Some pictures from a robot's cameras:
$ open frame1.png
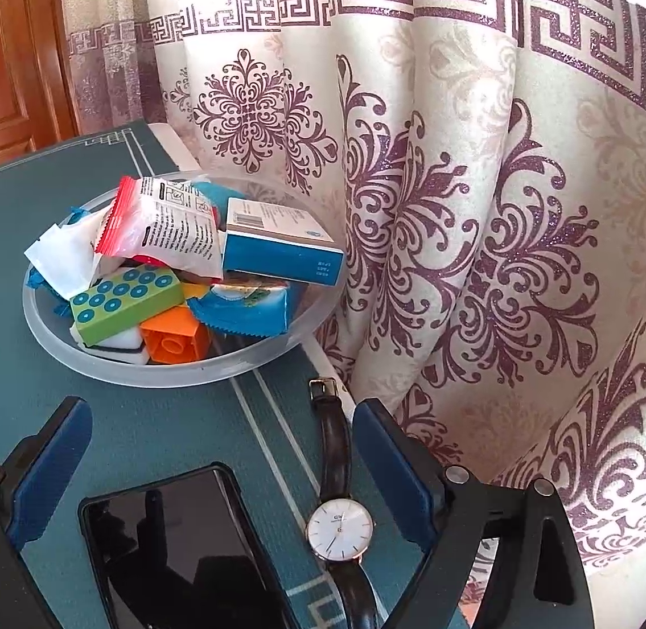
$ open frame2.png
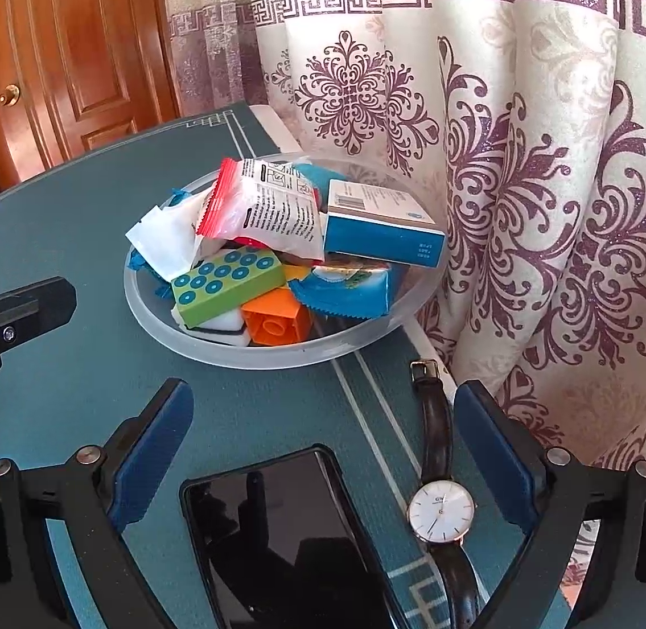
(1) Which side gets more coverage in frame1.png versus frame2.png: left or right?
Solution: Right
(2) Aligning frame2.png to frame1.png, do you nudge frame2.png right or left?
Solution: Left
